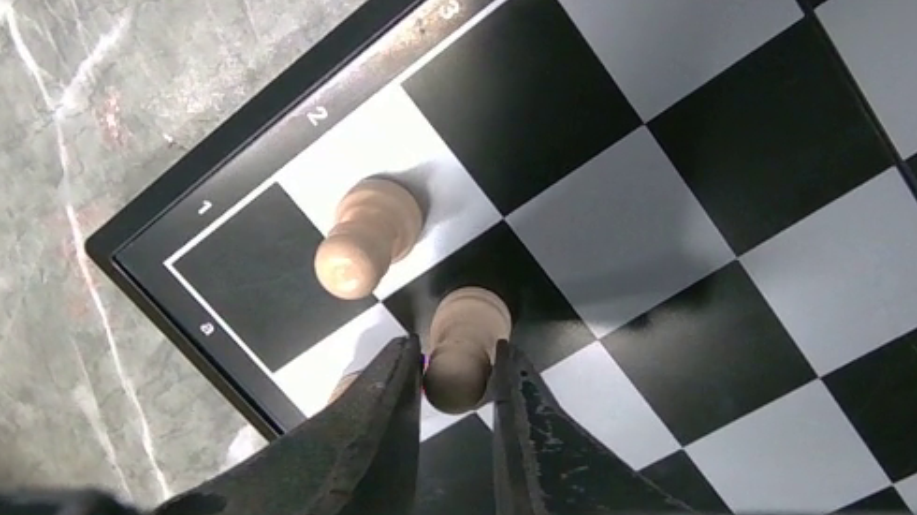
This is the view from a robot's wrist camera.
how much further forward from the fingertips to the light pawn at <465, 324>
0.6 cm

Need the left-right offset of the light pawn at <465, 324> wrt the fingertips.
right 0.1 cm

